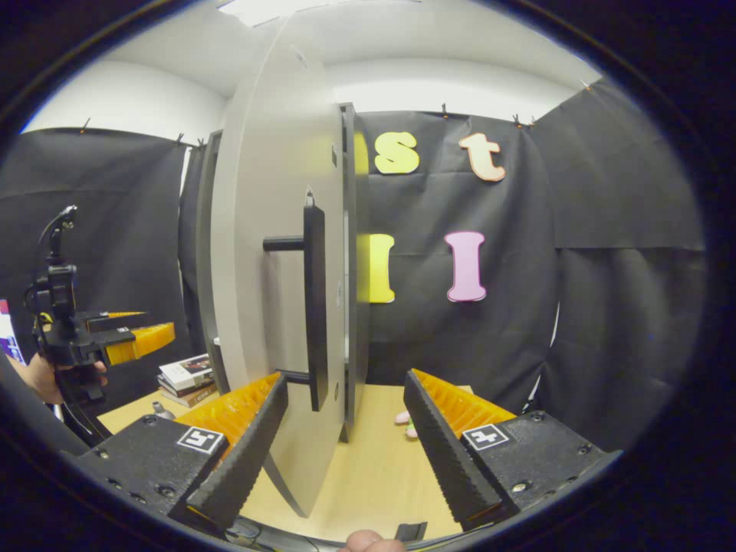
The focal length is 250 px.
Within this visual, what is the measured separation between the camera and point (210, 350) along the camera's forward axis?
44.6cm

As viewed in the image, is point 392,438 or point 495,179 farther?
point 495,179

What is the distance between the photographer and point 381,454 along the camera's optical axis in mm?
440

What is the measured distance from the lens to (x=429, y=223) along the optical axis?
85.3 cm

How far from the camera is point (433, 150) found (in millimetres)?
843

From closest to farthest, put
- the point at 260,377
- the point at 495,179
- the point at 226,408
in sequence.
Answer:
the point at 226,408 < the point at 260,377 < the point at 495,179

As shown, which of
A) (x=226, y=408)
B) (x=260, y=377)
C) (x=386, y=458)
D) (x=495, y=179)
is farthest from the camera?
(x=495, y=179)

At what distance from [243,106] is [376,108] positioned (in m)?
1.058

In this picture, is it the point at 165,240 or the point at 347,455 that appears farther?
the point at 165,240

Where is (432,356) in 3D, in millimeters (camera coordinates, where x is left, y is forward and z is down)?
(-245, 840, 331)

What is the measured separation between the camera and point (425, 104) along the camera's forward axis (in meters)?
0.824

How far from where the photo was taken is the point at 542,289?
2.548 ft

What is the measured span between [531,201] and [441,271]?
51.7 cm

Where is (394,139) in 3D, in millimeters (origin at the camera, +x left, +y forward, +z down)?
(-126, 862, -631)

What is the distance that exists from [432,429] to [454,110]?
48.47 inches

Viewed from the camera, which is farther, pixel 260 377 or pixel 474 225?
pixel 474 225

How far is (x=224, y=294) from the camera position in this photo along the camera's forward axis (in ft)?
0.387

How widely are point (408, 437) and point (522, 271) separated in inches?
29.17

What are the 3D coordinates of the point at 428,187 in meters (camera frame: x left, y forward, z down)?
(-0.237, 0.853, -0.376)

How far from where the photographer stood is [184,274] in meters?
0.918

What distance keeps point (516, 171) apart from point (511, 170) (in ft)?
0.072

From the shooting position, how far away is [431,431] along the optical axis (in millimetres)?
90

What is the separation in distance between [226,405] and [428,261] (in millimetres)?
822
